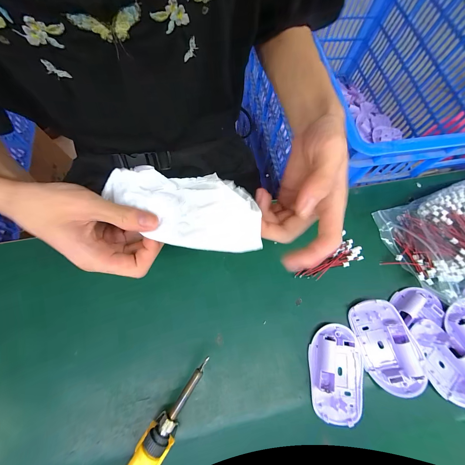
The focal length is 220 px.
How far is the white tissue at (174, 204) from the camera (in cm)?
19.6
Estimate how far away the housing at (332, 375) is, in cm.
24.0
